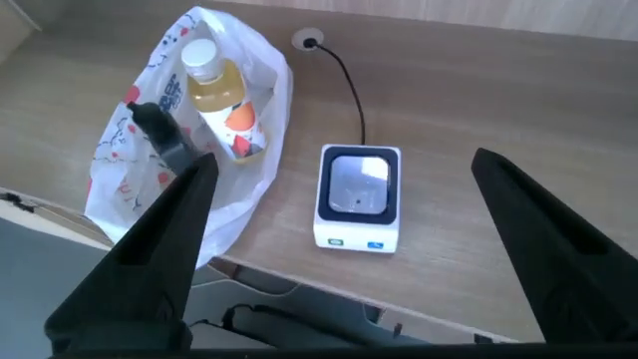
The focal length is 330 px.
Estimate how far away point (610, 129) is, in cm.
44.5
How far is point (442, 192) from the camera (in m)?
0.422
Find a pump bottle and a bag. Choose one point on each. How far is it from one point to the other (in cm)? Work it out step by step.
Pump bottle: pixel (164, 135), depth ≈ 37.7 cm
Bag: pixel (120, 189), depth ≈ 36.9 cm
Gap across the image ≈ 8.0 cm
Depth gap = 37.7 - 36.9 = 0.8 cm
Total distance = sqrt(gap across the image^2 + depth gap^2) = sqrt(8.0^2 + 0.8^2) = 8.0 cm
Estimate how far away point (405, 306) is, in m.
0.360
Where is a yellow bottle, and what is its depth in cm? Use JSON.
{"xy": [224, 100], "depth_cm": 35.8}
